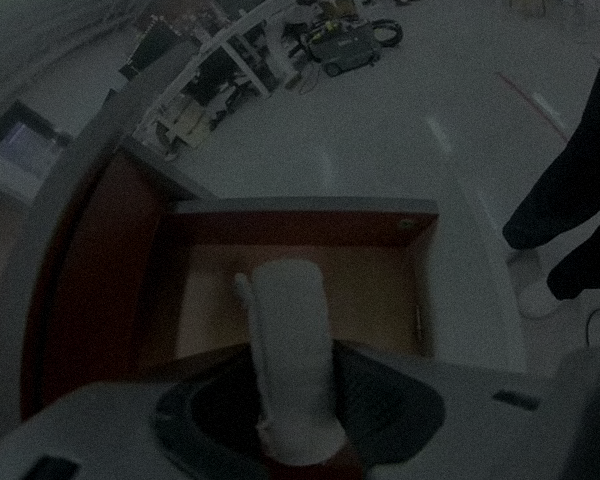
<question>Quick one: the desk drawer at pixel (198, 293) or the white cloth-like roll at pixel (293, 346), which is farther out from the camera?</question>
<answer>The desk drawer</answer>
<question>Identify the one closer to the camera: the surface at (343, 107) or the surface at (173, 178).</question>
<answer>The surface at (173, 178)</answer>
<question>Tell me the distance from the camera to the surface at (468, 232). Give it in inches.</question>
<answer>3.8 inches</answer>
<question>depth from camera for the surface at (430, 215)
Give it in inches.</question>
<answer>5.1 inches</answer>
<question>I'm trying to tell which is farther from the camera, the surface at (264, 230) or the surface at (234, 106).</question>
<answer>The surface at (234, 106)</answer>
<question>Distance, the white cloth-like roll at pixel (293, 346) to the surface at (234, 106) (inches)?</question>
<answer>112.1 inches</answer>
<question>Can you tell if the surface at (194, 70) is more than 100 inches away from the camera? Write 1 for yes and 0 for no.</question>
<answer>0</answer>
